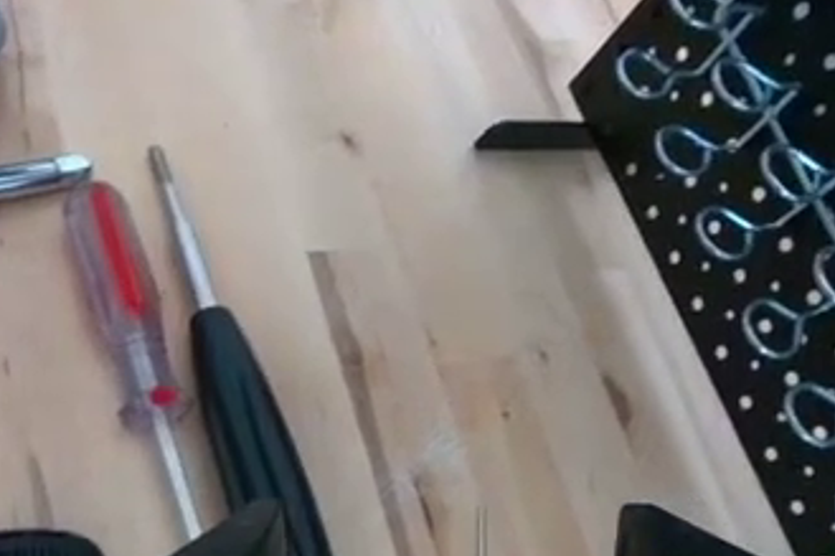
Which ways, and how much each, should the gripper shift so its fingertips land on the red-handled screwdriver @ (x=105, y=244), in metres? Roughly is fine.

left by 0.10 m, up by 0.00 m, forward by 0.19 m

